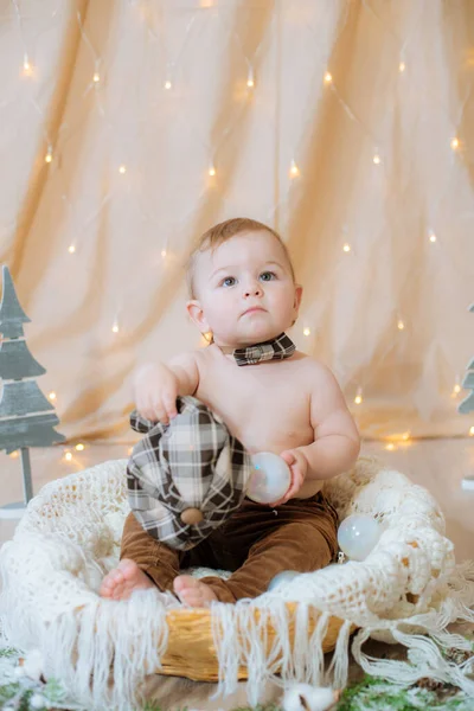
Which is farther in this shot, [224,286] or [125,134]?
[125,134]

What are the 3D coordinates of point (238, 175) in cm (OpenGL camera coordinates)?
(0, 45, -204)

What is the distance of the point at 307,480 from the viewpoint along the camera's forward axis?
48.4 inches

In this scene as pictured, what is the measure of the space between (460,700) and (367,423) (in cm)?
126

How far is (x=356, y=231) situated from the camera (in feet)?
6.82

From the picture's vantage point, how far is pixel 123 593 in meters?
1.00

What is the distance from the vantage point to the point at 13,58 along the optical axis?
1.94 metres

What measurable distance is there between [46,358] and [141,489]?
44.5 inches

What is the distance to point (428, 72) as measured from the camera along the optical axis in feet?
6.53

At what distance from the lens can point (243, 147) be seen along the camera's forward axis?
203 centimetres

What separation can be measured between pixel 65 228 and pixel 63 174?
13cm

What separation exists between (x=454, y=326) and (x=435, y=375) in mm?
137

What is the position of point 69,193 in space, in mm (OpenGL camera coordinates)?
(-421, 406, -2037)

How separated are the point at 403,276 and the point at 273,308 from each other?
0.96 meters

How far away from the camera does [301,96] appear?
197cm

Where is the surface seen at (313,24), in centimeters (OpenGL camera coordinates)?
(18, 79, -193)

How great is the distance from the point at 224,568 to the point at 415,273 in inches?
44.4

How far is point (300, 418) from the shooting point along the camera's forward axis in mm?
1249

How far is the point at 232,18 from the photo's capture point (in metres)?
1.92

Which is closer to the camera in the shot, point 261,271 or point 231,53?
point 261,271
